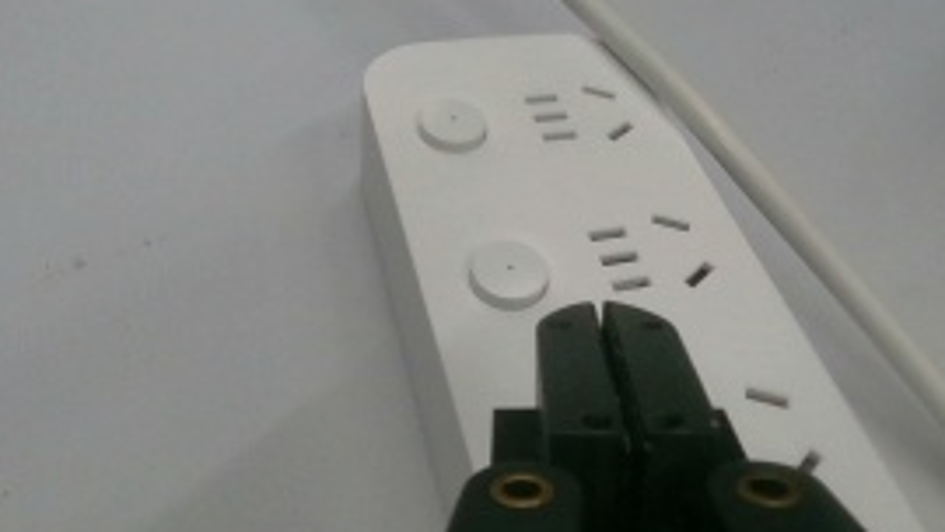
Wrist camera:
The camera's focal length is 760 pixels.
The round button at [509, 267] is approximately 14 mm in width.
